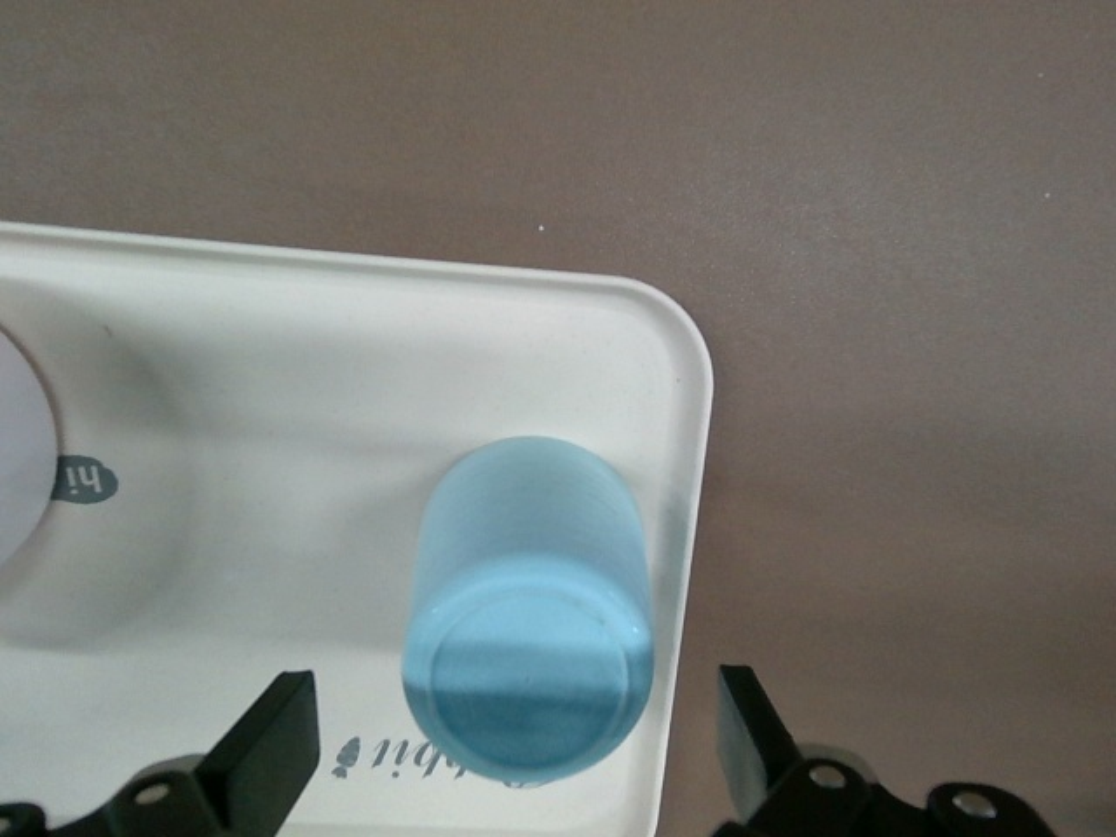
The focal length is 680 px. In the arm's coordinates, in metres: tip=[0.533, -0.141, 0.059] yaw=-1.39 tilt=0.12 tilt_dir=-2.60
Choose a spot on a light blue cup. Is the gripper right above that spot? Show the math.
Light blue cup: pixel (529, 654)
Where the gripper would land: (521, 681)
Offset right in the picture ≈ 0.003 m
Offset up in the picture ≈ 0.023 m
Picture right, in the arm's axes = (cos(yaw), sin(yaw)) = (cos(-1.39), sin(-1.39)) = (0.180, -0.984)
Picture up, in the arm's axes = (-sin(yaw), cos(yaw)) = (0.984, 0.180)
Move = offset right · picture right + offset up · picture up = 0.003 · (0.180, -0.984) + 0.023 · (0.984, 0.180) = (0.023, 0.001) m
New position = tip + move = (0.533, -0.141) + (0.023, 0.001) = (0.556, -0.140) m
Length of the move = √(0.023² + 0.001²) = 0.023 m
Lined up (within 0.02 m)? 0.023 ≥ 0.02, so no
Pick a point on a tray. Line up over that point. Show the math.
Tray: pixel (265, 405)
Where the gripper would land: (521, 681)
Offset right in the picture ≈ -0.081 m
Offset up in the picture ≈ 0.059 m
Picture right, in the arm's axes = (cos(yaw), sin(yaw)) = (cos(-1.39), sin(-1.39)) = (0.180, -0.984)
Picture up, in the arm's axes = (-sin(yaw), cos(yaw)) = (0.984, 0.180)
Move = offset right · picture right + offset up · picture up = -0.081 · (0.180, -0.984) + 0.059 · (0.984, 0.180) = (0.043, 0.090) m
New position = tip + move = (0.533, -0.141) + (0.043, 0.090) = (0.576, -0.051) m
Length of the move = √(0.043² + 0.090²) = 0.100 m
Lined up before the move (within 0.02 m)? 0.100 ≥ 0.02, so no
